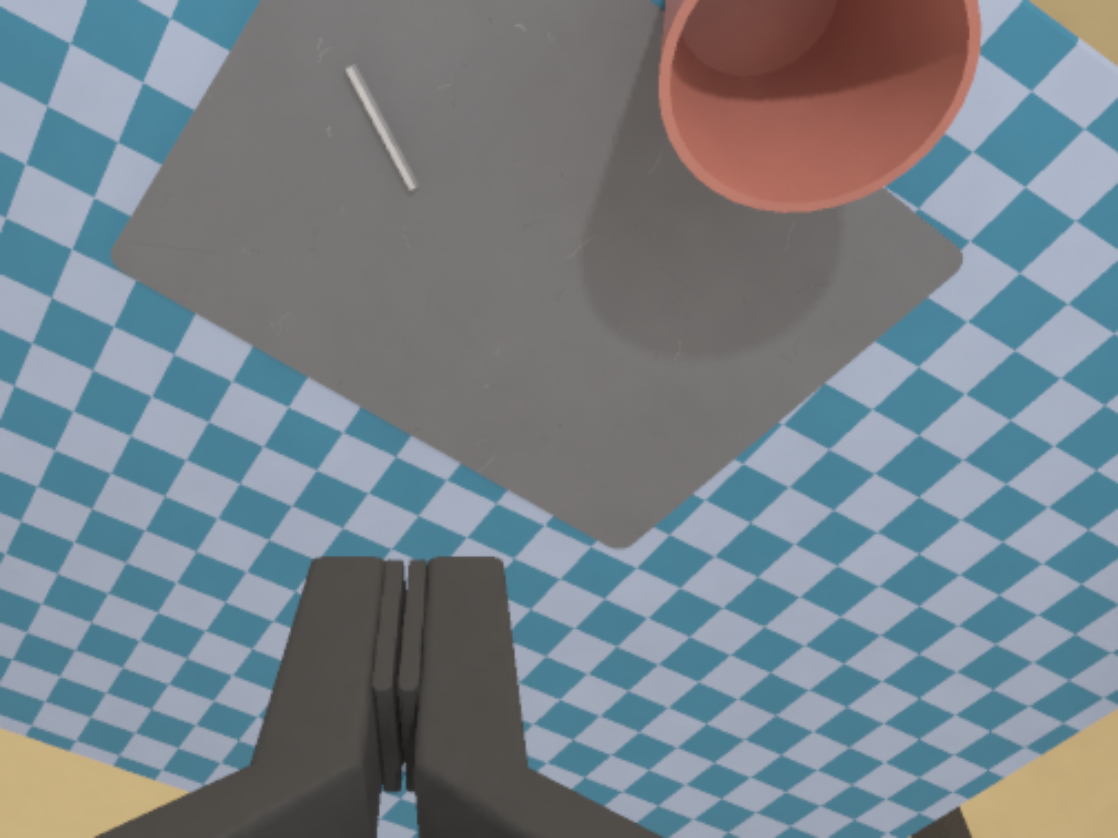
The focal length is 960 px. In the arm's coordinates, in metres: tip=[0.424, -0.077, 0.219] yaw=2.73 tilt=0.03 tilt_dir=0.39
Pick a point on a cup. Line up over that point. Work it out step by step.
Cup: at (812, 52)
Spot straight below the gripper: (470, 30)
Gap right in the picture ≈ 0.115 m
Gap up in the picture ≈ -0.006 m
Picture right, in the arm's axes = (cos(yaw), sin(yaw)) = (cos(2.73), sin(2.73)) = (-0.916, 0.400)
Picture up, in the arm's axes = (-sin(yaw), cos(yaw)) = (-0.400, -0.916)
Move = gap right × picture right + gap up × picture up = 0.115 × (-0.916, 0.400) + (-0.006) × (-0.400, -0.916) = (-0.103, 0.051) m
New position = tip + move = (0.424, -0.077) + (-0.103, 0.051) = (0.321, -0.026) m
Distance to move = √((-0.103)² + 0.051²) = 0.115 m
Lined up before moving (within 0.02 m)? 0.115 ≥ 0.02, so no
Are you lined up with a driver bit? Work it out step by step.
Driver bit: at (380, 127)
Spot straight below the gripper: (470, 30)
Gap right in the picture ≈ -0.032 m
Gap up in the picture ≈ -0.034 m
Picture right, in the arm's axes = (cos(yaw), sin(yaw)) = (cos(2.73), sin(2.73)) = (-0.916, 0.400)
Picture up, in the arm's axes = (-sin(yaw), cos(yaw)) = (-0.400, -0.916)
Move = gap right × picture right + gap up × picture up = -0.032 × (-0.916, 0.400) + (-0.034) × (-0.400, -0.916) = (0.043, 0.018) m
New position = tip + move = (0.424, -0.077) + (0.043, 0.018) = (0.467, -0.059) m
Distance to move = √(0.043² + 0.018²) = 0.047 m
Lined up (within 0.02 m)? 0.047 ≥ 0.02, so no
